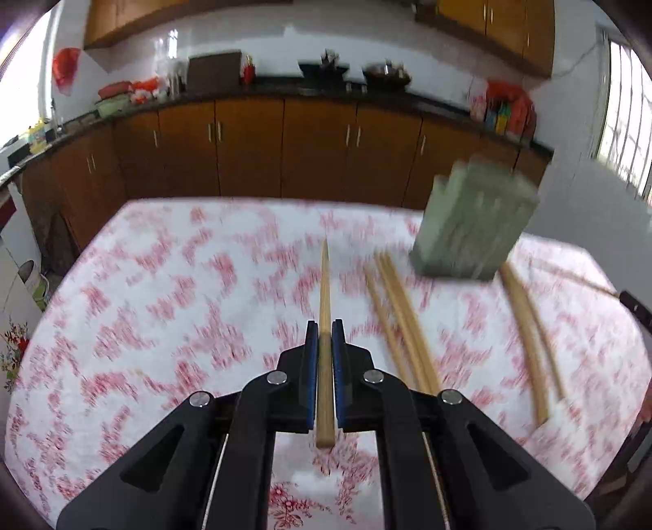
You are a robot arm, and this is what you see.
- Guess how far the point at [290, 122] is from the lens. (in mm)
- It's roughly 1154 mm from the lens.
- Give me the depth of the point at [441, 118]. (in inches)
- Around 44.7 in.
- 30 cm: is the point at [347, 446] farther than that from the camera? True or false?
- False
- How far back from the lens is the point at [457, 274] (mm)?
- The camera is 285 mm from the point at [457, 274].
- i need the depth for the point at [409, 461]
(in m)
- It's roughly 0.041 m from the lens.
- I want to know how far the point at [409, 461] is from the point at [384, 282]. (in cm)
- Somewhere around 23.9 cm.
